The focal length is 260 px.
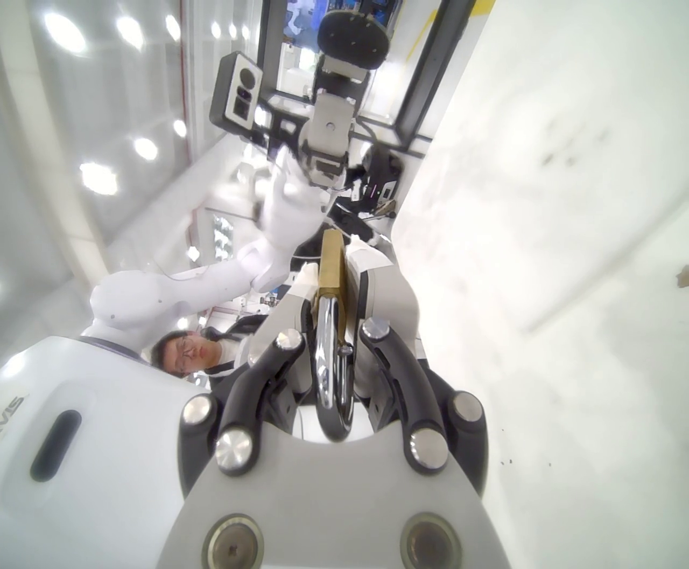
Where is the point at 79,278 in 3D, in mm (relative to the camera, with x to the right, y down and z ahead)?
(-4030, 71, 3745)

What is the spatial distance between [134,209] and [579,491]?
5.606 meters

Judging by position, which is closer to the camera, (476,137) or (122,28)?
(476,137)

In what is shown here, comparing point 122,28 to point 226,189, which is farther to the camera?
point 226,189

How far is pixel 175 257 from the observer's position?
4878 mm

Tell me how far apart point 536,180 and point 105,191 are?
5.173m

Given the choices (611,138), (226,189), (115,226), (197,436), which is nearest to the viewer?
(197,436)

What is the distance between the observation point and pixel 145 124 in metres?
3.910

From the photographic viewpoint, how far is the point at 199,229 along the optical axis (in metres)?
5.385

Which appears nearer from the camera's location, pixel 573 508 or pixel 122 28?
pixel 573 508

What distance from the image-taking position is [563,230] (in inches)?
7.80

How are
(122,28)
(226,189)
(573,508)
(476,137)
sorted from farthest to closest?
(226,189) → (122,28) → (476,137) → (573,508)

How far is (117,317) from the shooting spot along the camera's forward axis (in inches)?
15.49

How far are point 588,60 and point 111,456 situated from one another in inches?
22.78

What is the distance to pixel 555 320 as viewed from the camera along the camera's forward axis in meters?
0.193

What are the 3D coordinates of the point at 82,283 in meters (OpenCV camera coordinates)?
(-4.039, 0.155, 3.798)

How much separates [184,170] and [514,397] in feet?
20.168

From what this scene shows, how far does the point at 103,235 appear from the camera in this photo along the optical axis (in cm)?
383.1

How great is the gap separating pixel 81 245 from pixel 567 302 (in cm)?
519.7

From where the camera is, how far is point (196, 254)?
5.487 m

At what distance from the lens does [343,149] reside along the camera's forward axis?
0.853 ft

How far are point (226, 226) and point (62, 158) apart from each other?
9.605 ft

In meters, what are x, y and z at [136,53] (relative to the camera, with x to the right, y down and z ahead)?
(-2.967, -3.161, 3.402)
